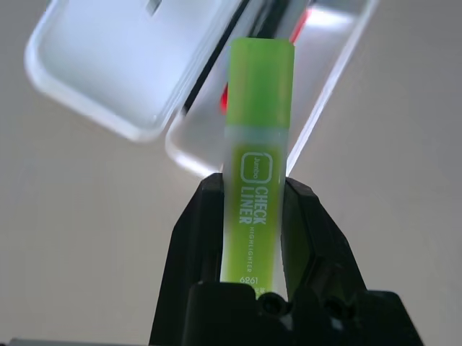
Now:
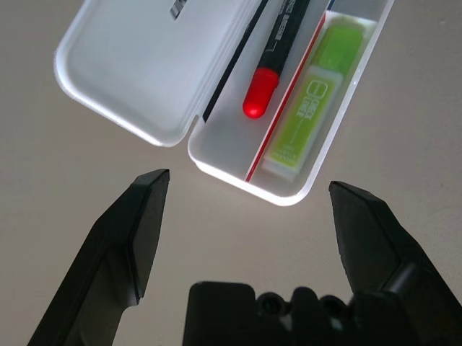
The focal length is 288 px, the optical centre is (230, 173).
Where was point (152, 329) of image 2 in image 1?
[128, 316]
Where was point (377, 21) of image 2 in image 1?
[358, 16]
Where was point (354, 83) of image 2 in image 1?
[333, 79]
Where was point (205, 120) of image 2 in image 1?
[184, 115]
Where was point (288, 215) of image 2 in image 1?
hidden
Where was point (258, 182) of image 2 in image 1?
hidden
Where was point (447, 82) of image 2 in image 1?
[424, 81]
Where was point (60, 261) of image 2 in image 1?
[41, 249]
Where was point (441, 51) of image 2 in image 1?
[420, 49]
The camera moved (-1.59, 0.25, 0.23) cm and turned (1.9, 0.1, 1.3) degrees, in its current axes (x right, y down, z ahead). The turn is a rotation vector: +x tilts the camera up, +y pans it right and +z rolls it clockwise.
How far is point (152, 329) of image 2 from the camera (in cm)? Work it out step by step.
In image 1: (128, 316)
Lens distortion: small
Corrected for the turn = (128, 316) rotated by (-1.9, -0.1, -1.3) degrees = (129, 331)
Shift in x = 129 - 152 = -23 px
Pixels from centre = 129 - 230 = -101 px
Depth = (focal length * move right - pixels from centre * move ahead) / shift = (288 * (-1.59) - (-101) * 0.23) / (-23) = (-457.92 - (-23.23)) / (-23) = -434.69 / (-23) = 18.9 cm
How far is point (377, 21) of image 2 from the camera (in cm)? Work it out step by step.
In image 1: (358, 16)
Lens distortion: small
Corrected for the turn = (358, 16) rotated by (-1.9, -0.1, -1.3) degrees = (352, 26)
Shift in x = 352 - 377 = -25 px
Pixels from centre = 352 - 230 = 122 px
Depth = (focal length * move right - pixels from centre * move ahead) / shift = (288 * (-1.59) - 122 * 0.23) / (-25) = (-457.92 - 28.06) / (-25) = -485.98 / (-25) = 19.4 cm
